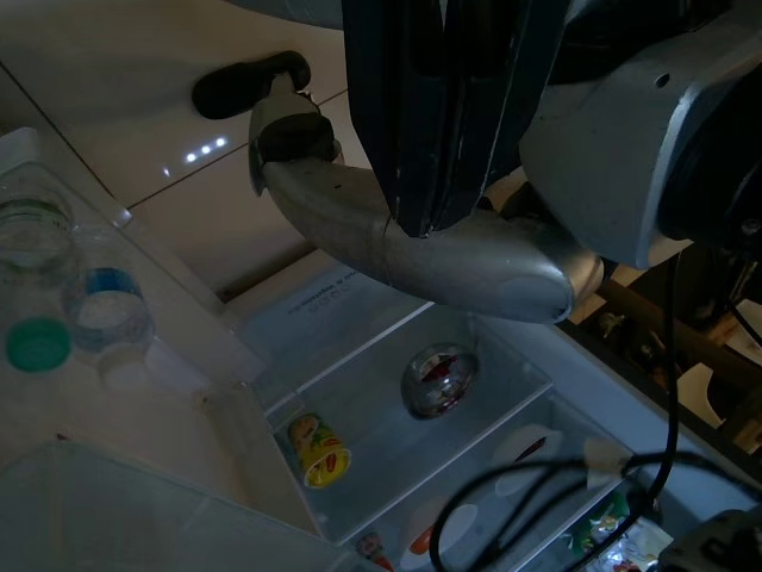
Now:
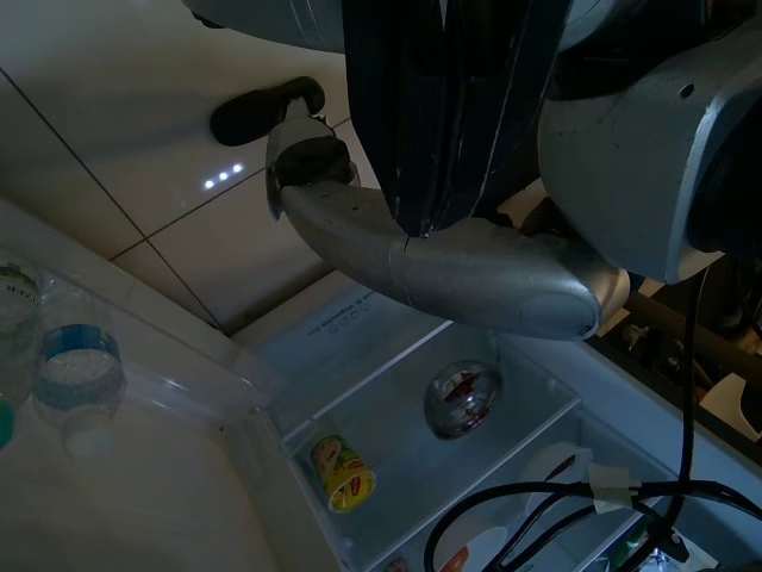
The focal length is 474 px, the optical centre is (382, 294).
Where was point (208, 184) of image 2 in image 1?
[191, 157]
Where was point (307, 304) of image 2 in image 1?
[288, 282]
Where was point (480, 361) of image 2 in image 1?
[457, 344]
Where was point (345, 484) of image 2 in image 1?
[321, 460]
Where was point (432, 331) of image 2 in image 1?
[412, 313]
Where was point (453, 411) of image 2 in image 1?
[429, 392]
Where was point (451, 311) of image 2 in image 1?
[431, 292]
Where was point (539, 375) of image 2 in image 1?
[515, 359]
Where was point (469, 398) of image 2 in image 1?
[446, 380]
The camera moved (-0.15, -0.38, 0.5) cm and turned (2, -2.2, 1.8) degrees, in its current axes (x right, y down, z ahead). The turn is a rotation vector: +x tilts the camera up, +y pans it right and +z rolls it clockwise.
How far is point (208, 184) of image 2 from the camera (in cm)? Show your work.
Same point in image 1: (191, 157)
Lens distortion: small
Corrected for the turn = (191, 157) rotated by (-2, 2.2, -1.8) degrees = (210, 182)
Shift in x = 210 - 208 = 2 px, too small to triangulate
Depth by eye: about 75.1 cm
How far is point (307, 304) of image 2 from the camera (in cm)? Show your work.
Same point in image 1: (288, 282)
Lens distortion: small
Corrected for the turn = (288, 282) rotated by (-2, 2.2, -1.8) degrees = (307, 301)
Shift in y = 301 - 304 = -3 px, too small to triangulate
Depth by eye: about 88.3 cm
